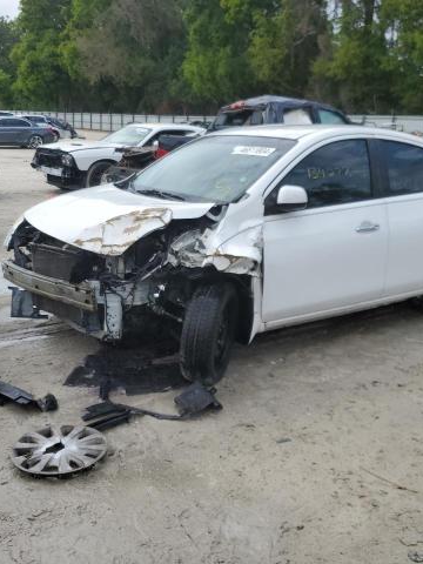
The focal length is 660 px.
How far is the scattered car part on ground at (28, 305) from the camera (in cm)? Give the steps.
Edges: (10, 316), (48, 316)
Physical size ≈ 28.5 cm
Size in the image = 48 - 10 = 38 px
Distance = focal length × physical size / size in the image = 660 × 28.5 / 38 = 495.0 cm
